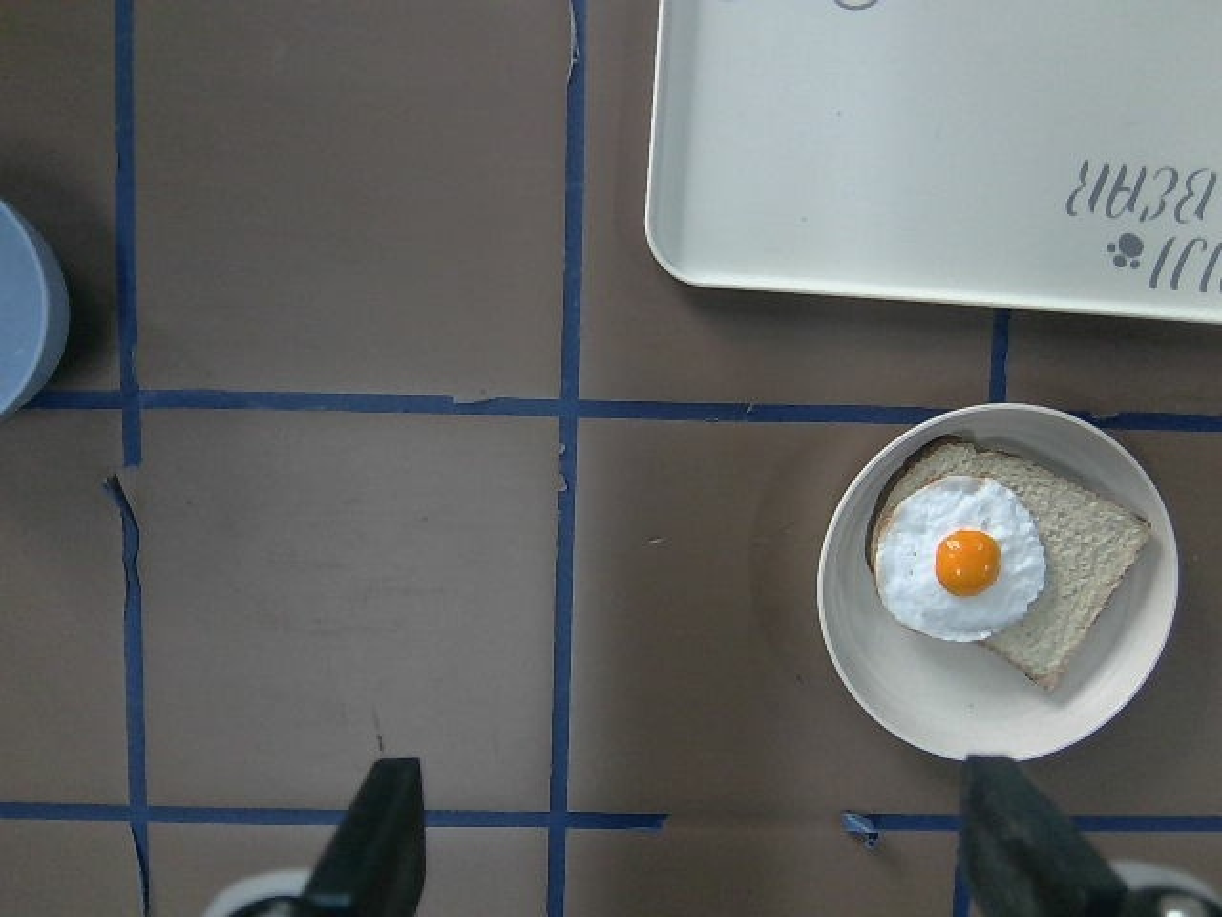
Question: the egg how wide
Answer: approximately 0.09 m

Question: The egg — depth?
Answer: approximately 0.47 m

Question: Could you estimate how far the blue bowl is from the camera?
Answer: approximately 0.46 m

